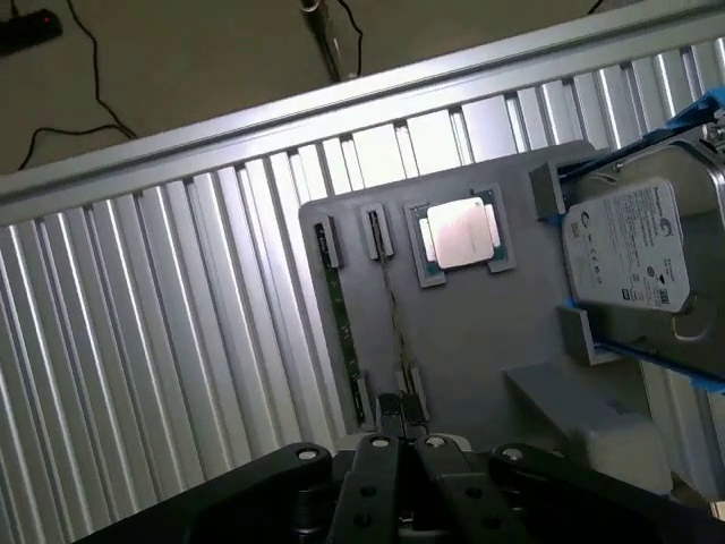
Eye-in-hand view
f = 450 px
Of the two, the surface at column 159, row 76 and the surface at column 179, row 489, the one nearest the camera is the surface at column 179, row 489.
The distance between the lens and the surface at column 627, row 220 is 21.6 centimeters.
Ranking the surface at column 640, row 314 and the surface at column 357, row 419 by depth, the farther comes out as the surface at column 357, row 419.
